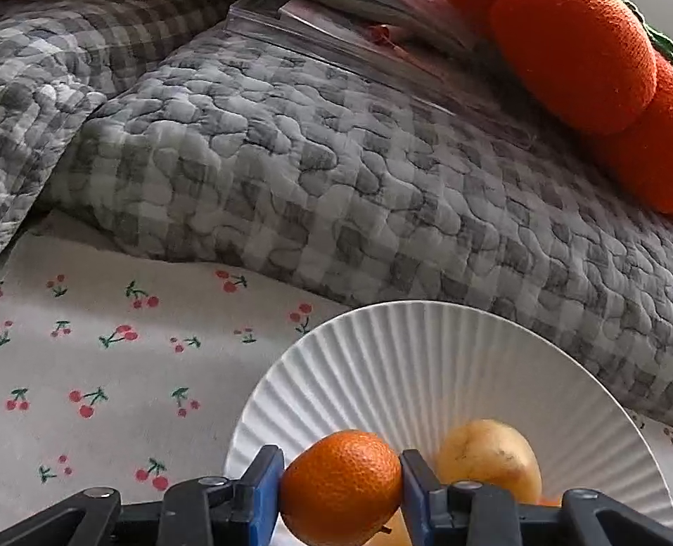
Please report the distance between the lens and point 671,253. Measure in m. Maybe 0.345 metres.
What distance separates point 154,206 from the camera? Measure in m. Maybe 0.248 metres.
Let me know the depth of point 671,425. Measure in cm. Depth: 30.4 centimetres.
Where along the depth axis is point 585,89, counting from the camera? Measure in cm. 31.2 centimetres or so.
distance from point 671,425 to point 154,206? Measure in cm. My estimate is 35.9 centimetres.
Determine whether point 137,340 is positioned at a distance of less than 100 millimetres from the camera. Nope.
